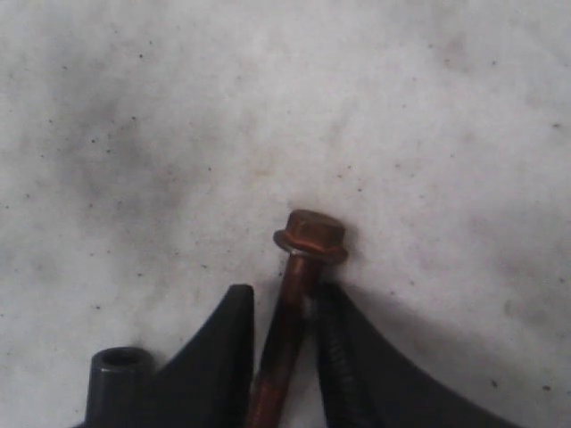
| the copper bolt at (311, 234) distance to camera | 10.8 cm. |
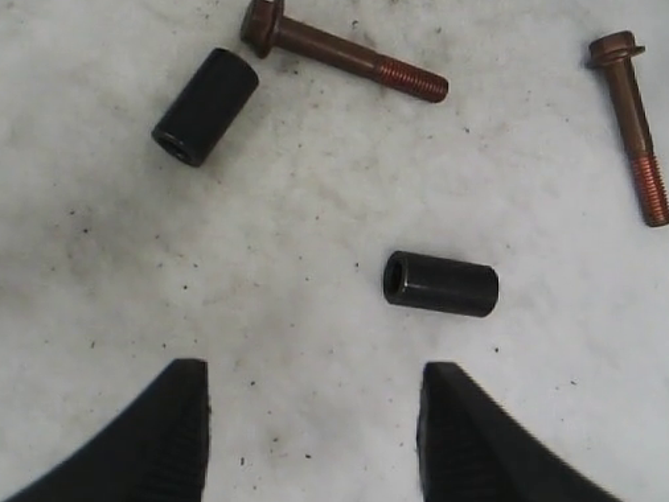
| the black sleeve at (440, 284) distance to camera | 20.7 cm. |
